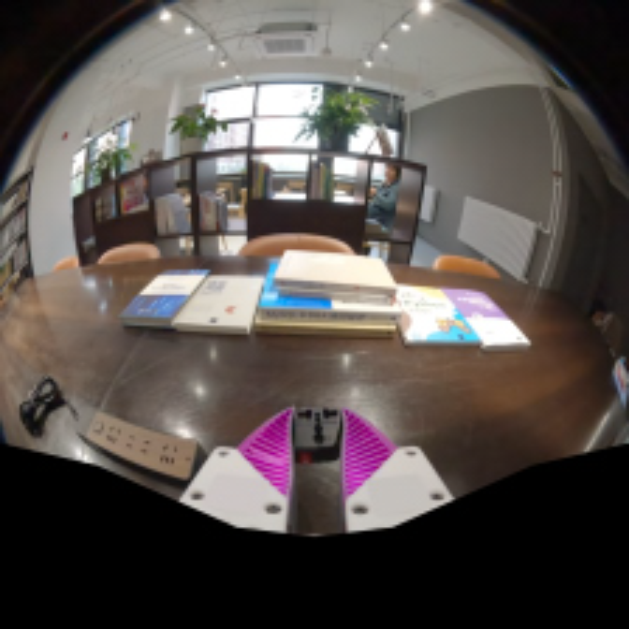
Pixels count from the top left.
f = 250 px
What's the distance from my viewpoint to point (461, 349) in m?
0.45 m
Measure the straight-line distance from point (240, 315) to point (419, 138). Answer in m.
5.97 m
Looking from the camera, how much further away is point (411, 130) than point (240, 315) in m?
3.93 m
